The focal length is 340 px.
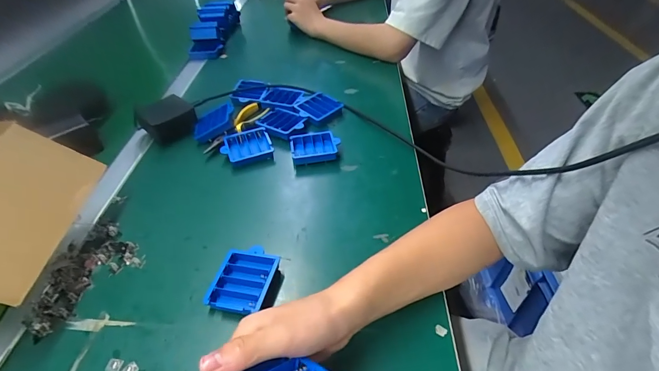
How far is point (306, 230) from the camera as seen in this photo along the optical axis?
17.61 inches

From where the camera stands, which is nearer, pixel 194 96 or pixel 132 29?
pixel 194 96

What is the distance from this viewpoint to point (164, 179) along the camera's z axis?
54.5 cm

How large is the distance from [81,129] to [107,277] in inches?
11.71

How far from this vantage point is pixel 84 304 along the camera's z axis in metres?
0.388

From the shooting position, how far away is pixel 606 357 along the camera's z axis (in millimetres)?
284

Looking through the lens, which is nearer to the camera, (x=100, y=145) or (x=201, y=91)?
(x=100, y=145)

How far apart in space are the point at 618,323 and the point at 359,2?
3.456 ft

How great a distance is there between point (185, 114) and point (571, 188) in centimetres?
56.4

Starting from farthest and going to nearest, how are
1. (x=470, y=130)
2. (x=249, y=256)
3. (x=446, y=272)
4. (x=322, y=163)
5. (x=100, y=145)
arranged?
(x=470, y=130) → (x=100, y=145) → (x=322, y=163) → (x=249, y=256) → (x=446, y=272)

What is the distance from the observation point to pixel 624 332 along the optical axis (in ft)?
0.878

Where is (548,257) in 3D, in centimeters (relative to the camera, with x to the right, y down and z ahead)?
(22.1, 7.2, 34.8)

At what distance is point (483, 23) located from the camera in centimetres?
82.2

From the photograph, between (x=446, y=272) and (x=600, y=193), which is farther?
(x=446, y=272)

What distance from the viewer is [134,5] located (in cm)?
200.7

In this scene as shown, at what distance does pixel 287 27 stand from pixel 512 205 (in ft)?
2.567

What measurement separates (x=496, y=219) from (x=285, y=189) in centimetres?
28.4

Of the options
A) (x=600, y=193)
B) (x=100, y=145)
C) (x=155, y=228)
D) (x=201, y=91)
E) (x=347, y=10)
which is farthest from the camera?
(x=347, y=10)

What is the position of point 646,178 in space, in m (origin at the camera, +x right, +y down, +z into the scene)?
(0.223, -0.005, 0.242)

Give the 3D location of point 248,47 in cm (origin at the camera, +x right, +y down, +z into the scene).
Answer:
(-21.3, -36.7, 91.4)

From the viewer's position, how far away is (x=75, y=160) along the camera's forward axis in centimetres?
44.9

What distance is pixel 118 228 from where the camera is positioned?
467mm

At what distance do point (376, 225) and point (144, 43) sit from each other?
2171 millimetres
